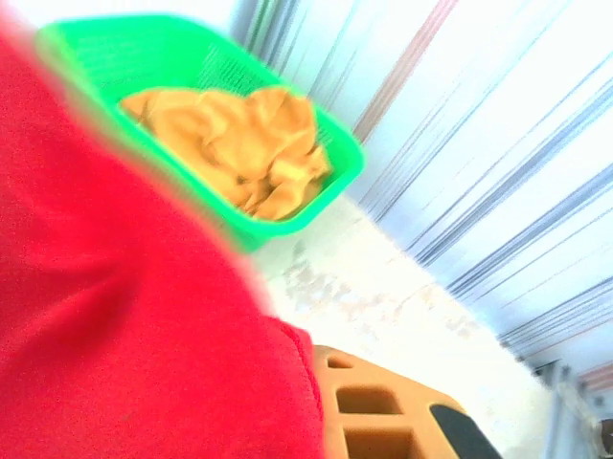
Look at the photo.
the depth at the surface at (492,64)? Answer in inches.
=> roughly 19.1 inches
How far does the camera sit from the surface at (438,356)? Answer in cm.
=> roughly 48.2 centimetres
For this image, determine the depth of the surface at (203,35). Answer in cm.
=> roughly 56.6 centimetres
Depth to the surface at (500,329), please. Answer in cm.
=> roughly 61.6 centimetres
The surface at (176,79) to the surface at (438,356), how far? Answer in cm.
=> roughly 56.5 centimetres
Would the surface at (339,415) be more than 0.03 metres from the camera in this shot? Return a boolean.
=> true
